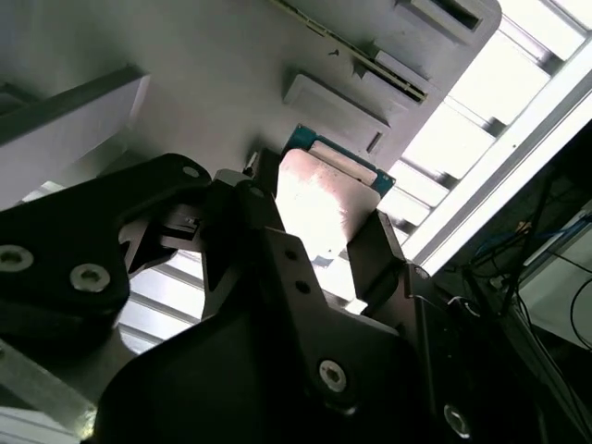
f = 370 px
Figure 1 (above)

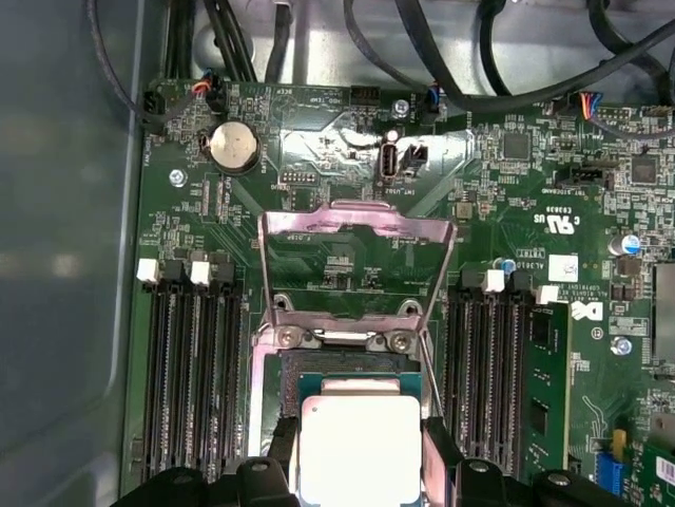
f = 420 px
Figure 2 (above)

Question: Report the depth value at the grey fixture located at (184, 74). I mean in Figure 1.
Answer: About 0.192 metres from the camera.

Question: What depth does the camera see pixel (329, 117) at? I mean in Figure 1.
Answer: The depth is 0.190 metres.

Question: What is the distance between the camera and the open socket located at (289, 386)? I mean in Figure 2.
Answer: It's about 0.173 metres away.

